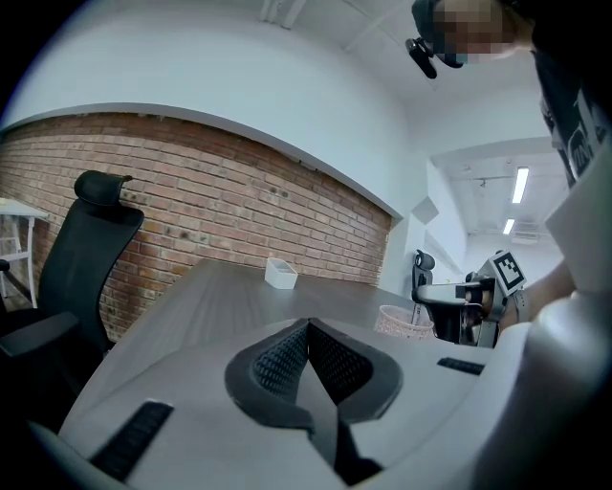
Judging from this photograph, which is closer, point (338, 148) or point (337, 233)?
point (338, 148)

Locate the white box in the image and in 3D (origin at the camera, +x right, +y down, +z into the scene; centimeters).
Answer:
(280, 274), at (-9.3, 10.6, 50.9)

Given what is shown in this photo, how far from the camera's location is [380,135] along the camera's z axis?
100.2 centimetres

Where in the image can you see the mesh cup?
(403, 323)

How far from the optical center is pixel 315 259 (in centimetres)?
94.8

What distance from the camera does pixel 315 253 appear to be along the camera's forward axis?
0.942 metres

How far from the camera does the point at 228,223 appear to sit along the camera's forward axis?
0.689 metres

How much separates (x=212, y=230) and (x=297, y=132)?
0.697m

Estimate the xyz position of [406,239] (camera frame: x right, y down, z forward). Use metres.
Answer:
(0.904, -0.046, 1.148)

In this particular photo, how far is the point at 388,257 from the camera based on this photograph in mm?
1267

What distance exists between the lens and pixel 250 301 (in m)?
0.353

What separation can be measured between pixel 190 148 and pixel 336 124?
89.3cm

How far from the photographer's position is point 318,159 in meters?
0.755

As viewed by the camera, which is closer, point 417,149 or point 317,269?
point 317,269

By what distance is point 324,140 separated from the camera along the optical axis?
76.0 cm

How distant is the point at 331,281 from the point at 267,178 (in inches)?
28.94

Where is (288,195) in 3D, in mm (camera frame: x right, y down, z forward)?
(-109, -293, 830)

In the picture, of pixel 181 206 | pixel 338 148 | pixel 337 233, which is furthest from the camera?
pixel 337 233

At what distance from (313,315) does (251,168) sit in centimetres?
77.6
